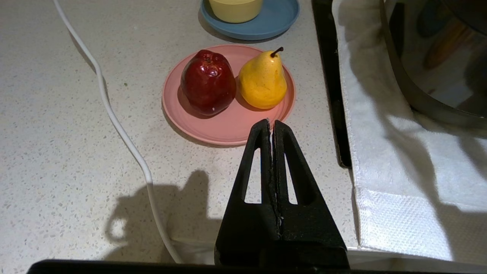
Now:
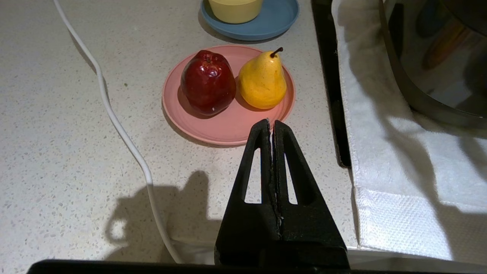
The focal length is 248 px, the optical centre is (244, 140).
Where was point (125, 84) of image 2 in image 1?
[125, 84]
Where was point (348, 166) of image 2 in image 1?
[349, 167]
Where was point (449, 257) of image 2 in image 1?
[450, 257]
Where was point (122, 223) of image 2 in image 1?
[122, 223]
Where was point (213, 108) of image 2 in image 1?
[213, 108]
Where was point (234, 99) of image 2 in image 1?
[234, 99]
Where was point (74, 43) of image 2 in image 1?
[74, 42]
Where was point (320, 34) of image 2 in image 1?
[321, 34]
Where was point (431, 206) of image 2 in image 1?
[431, 206]
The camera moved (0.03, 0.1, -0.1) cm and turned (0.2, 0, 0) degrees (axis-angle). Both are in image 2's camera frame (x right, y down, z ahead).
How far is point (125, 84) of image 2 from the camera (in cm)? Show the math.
Match in image 1: (125, 84)
Lens distortion: small
Without the rotation = (125, 84) rotated by (-0.2, 0, 0) degrees = (125, 85)
Disparity in y = 85 − 84 = 1 px, too small to triangulate
Estimated depth ≈ 40.8 cm
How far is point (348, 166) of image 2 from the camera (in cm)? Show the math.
Match in image 1: (349, 167)
Lens distortion: small
Without the rotation = (349, 167) rotated by (-0.2, 0, 0) degrees = (349, 168)
Disparity in y = 168 − 166 = 2 px, too small to triangulate
Estimated depth ≈ 33.5 cm
